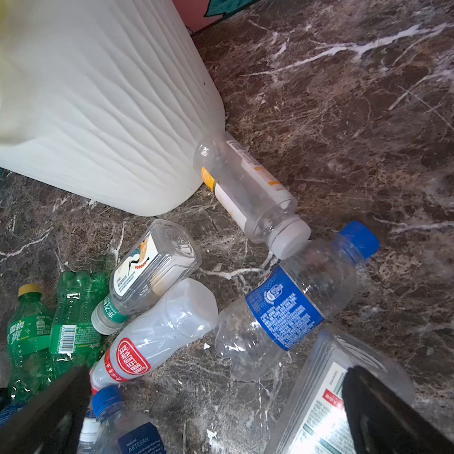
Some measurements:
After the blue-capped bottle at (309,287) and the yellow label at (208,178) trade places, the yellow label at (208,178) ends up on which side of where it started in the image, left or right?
Right
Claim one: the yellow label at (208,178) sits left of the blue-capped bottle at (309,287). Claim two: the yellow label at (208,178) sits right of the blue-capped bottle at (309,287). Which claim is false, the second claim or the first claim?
The second claim
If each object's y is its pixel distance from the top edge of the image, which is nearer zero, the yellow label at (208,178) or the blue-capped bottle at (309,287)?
The yellow label
